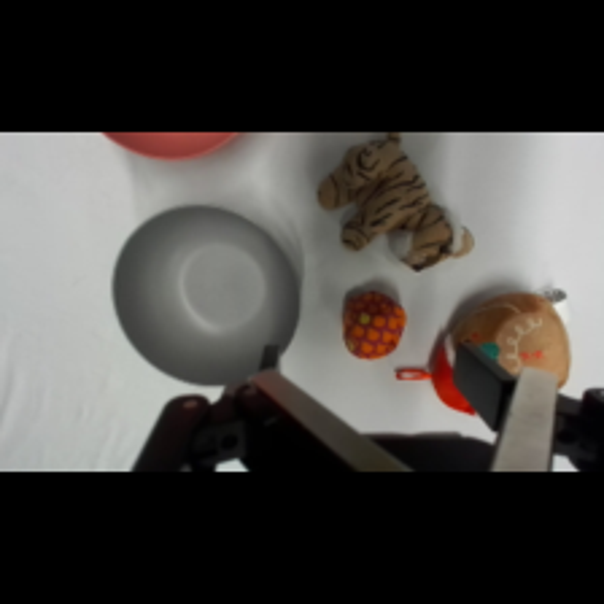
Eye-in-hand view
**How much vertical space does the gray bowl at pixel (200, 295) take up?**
approximately 5.4 cm

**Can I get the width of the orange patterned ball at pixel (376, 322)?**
approximately 5.7 cm

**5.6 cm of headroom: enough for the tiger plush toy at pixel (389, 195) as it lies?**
no

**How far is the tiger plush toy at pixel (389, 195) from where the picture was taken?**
approximately 26.8 cm

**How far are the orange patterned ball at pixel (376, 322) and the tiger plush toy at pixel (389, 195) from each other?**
approximately 11.4 cm

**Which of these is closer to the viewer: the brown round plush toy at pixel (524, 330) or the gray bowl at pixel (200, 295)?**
the brown round plush toy

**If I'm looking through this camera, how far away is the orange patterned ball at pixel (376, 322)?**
approximately 31.0 cm

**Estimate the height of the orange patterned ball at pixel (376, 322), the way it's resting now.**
approximately 5.6 cm

